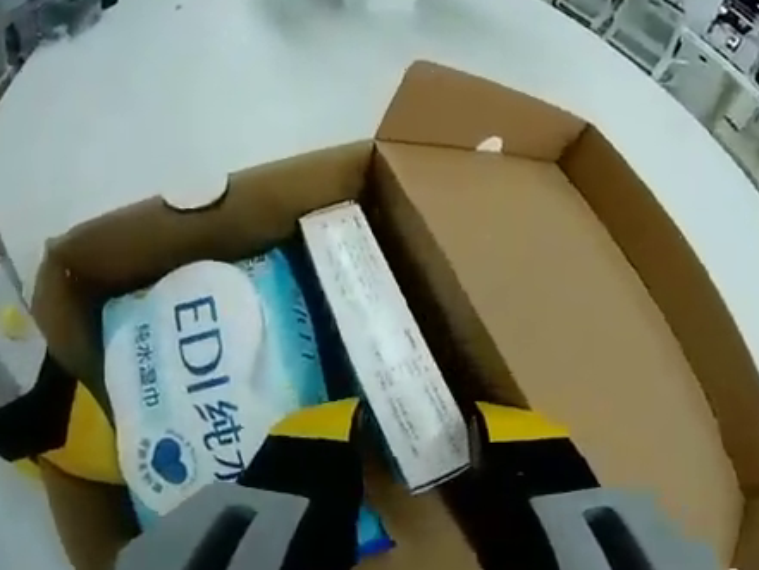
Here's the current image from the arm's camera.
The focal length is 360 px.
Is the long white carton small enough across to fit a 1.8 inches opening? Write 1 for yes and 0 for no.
1

